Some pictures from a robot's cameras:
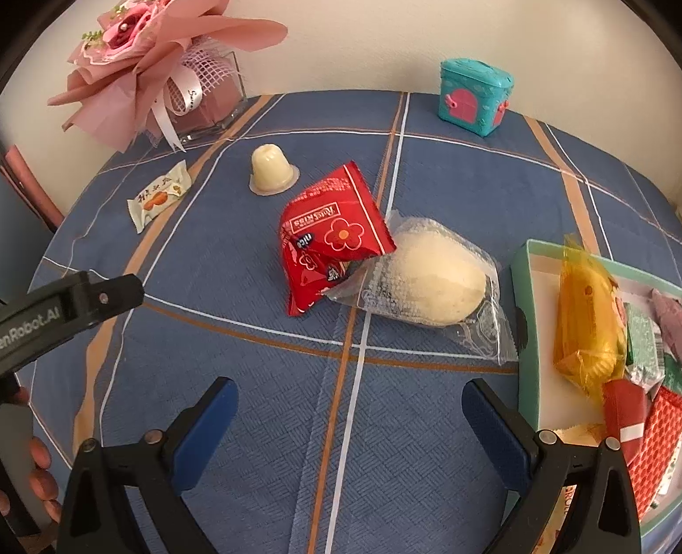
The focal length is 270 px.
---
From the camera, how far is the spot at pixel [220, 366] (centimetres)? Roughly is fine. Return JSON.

{"answer_cm": 15}

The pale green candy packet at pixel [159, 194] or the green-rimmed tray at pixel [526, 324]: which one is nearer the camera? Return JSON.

{"answer": "green-rimmed tray"}

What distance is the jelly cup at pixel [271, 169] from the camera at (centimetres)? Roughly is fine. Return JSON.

{"answer_cm": 22}

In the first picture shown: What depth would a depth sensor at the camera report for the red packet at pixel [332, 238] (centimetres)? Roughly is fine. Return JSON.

{"answer_cm": 14}

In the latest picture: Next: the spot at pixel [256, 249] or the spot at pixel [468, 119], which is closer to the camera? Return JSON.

{"answer": "spot at pixel [256, 249]"}

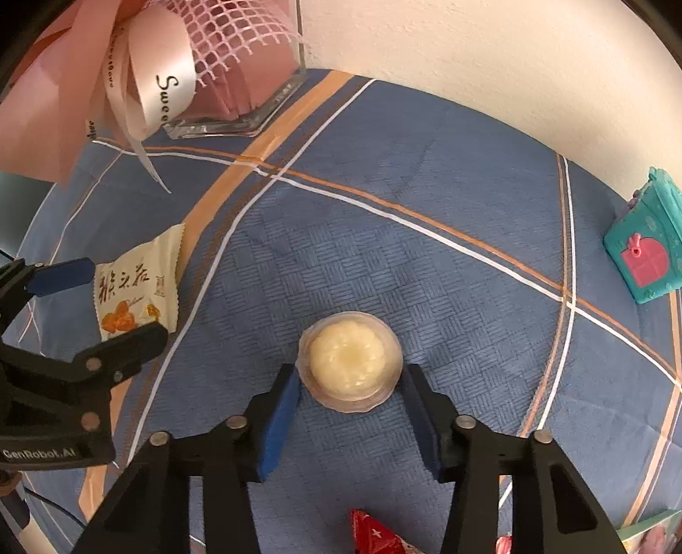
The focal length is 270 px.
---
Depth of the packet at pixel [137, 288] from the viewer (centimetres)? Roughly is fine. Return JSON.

{"answer_cm": 12}

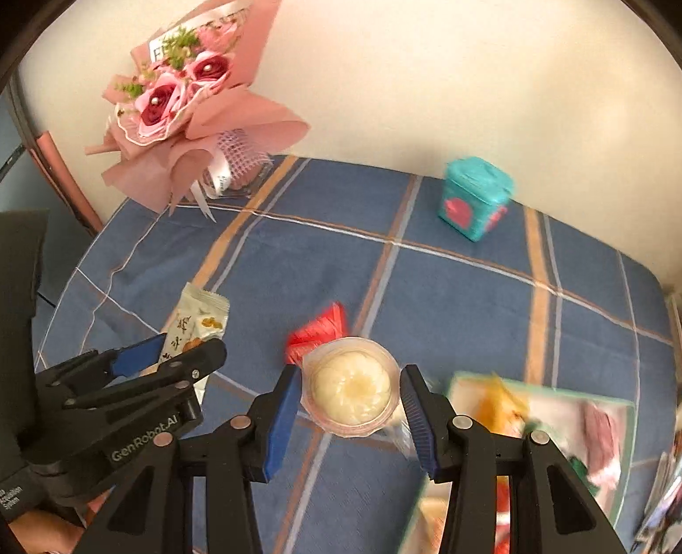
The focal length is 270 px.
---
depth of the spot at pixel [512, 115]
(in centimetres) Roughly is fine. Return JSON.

{"answer_cm": 28}

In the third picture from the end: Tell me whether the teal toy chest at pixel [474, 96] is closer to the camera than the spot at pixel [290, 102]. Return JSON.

{"answer": true}

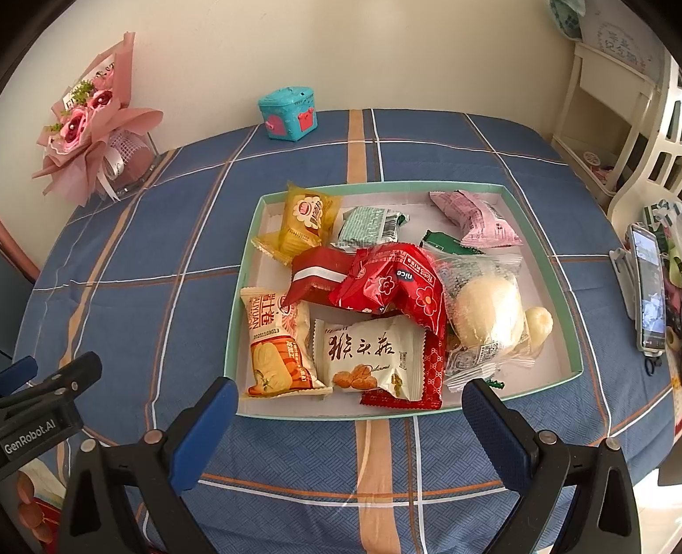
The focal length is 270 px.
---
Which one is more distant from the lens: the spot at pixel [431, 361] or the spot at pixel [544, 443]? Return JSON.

{"answer": "spot at pixel [431, 361]"}

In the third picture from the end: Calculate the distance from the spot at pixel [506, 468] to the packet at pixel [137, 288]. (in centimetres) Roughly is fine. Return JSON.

{"answer_cm": 19}

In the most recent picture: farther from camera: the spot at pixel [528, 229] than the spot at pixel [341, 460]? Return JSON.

{"answer": true}

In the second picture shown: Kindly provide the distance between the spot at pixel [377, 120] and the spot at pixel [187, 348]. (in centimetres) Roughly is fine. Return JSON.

{"answer_cm": 20}

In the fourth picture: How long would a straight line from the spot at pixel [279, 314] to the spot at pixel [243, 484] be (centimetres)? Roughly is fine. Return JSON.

{"answer_cm": 14}

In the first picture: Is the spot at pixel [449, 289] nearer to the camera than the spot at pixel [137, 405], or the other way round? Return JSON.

{"answer": "spot at pixel [449, 289]"}

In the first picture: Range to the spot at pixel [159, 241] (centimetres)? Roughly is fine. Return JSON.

{"answer_cm": 22}

